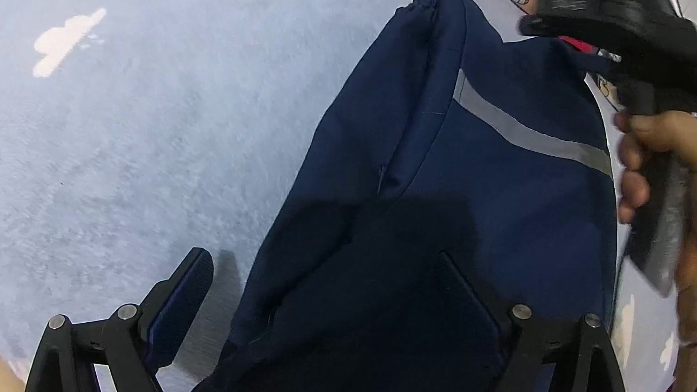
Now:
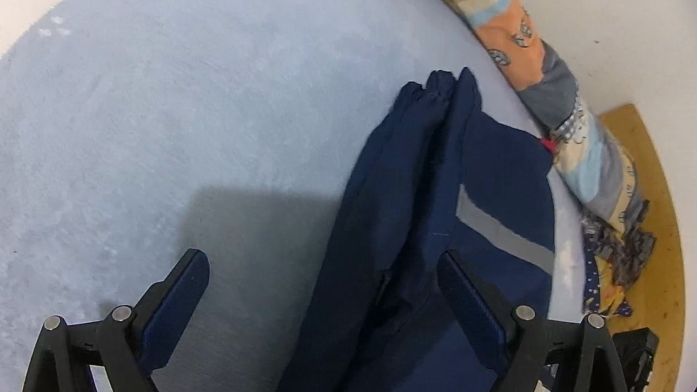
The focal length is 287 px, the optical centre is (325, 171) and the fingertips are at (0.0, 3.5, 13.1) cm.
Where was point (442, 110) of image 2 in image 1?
[428, 17]
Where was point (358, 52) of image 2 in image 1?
[349, 5]
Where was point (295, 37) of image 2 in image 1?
[287, 4]
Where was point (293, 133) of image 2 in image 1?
[288, 68]
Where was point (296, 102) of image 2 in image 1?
[289, 47]
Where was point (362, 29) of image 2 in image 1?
out of view
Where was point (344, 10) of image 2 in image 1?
out of view
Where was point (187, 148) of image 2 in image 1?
[199, 91]
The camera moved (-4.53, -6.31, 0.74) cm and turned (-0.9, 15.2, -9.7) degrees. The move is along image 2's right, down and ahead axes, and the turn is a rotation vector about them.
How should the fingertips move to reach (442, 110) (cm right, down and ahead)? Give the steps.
In image 1: (428, 17)
Lens distortion: too large to triangulate
Depth by eye ≈ 20.8 cm
Right of the camera ≈ 9.2 cm
Down from the camera ≈ -4.8 cm
From the fingertips = (right, down, depth) − fingertips = (9.2, -4.8, 20.8) − (0.0, 3.5, 13.1) = (9.2, -8.3, 7.7) cm
Between the fingers? no
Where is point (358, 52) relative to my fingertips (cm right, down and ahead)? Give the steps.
In image 1: (349, 5)
Lens distortion: too large to triangulate
Depth by eye ≈ 25.1 cm
Right of the camera ≈ 3.1 cm
Down from the camera ≈ -11.1 cm
From the fingertips = (right, down, depth) − fingertips = (3.1, -11.1, 25.1) − (0.0, 3.5, 13.1) = (3.1, -14.6, 12.0) cm
Between the fingers? no
